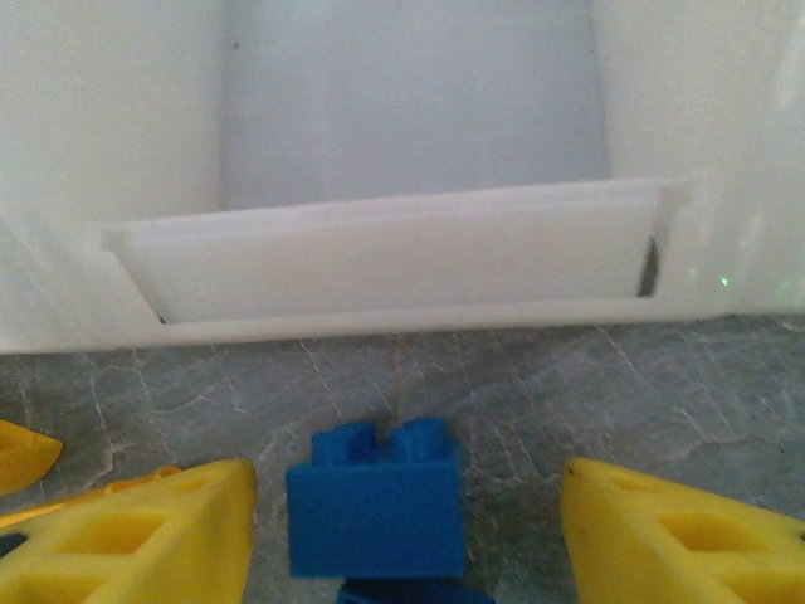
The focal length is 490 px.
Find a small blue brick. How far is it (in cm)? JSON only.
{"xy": [374, 497], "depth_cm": 8.7}
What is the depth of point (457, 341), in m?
0.120
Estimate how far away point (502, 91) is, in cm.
12.5
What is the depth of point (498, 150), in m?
0.123
